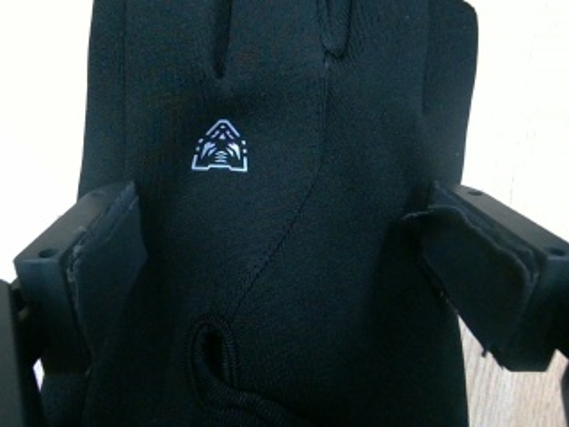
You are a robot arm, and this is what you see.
Query: Does the glove at (278,105) lie farther from the camera than the point at (536,56)? True or false?
Result: false
Query: What's the camera's distance to the point at (178,369) in meters?
Result: 0.091 m
Query: The point at (525,338) and the point at (6,82): which is further from the camera?
Result: the point at (6,82)
Query: Which would the camera see as farther away: the point at (566,80) or the point at (184,196)?
Result: the point at (566,80)
Query: Give me the depth of the point at (452,50). [meters]
Result: 0.109 m
